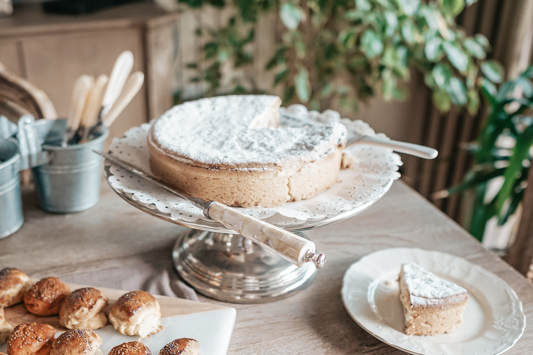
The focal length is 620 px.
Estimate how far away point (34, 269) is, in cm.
70.8
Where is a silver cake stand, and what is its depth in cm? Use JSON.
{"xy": [239, 258], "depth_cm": 70.5}
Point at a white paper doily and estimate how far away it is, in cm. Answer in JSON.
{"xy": [315, 207], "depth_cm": 65.2}
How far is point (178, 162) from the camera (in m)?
0.67
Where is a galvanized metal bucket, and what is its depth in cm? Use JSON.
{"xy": [70, 176], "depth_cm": 77.7}
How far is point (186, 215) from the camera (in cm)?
62.1
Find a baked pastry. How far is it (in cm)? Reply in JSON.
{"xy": [243, 151], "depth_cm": 68.6}
